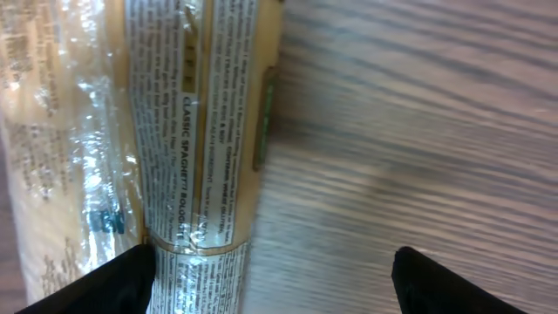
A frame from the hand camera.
Input: What distance lies between the pale printed label at (x=198, y=280) and the tips of the gripper?
A) 71 mm
B) 27 mm
C) 44 mm
D) 17 mm
Output: B
